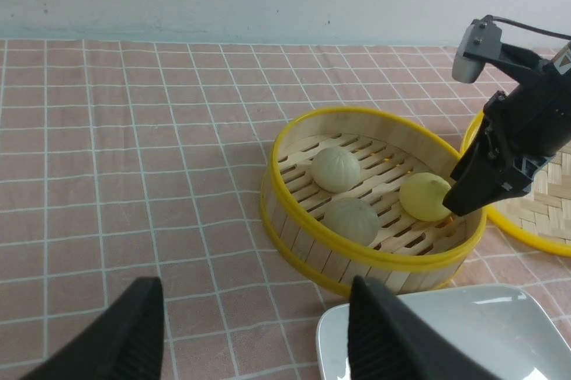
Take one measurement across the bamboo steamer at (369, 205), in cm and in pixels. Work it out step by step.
True span ≈ 20.8 cm
Edge pixels: (266, 171), (477, 241)
Span in pixels = √((477 − 266)² + (241 − 171)²) = 222 px
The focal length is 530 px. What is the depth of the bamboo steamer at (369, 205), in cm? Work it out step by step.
Depth = focal length × true span / span in pixels = 530 × 20.8 / 222 = 49.7 cm
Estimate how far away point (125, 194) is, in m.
0.54
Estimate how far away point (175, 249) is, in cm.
50.5
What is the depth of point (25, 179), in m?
0.53
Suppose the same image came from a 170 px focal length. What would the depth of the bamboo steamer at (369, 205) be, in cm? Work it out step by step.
Depth = focal length × true span / span in pixels = 170 × 20.8 / 222 = 15.9 cm
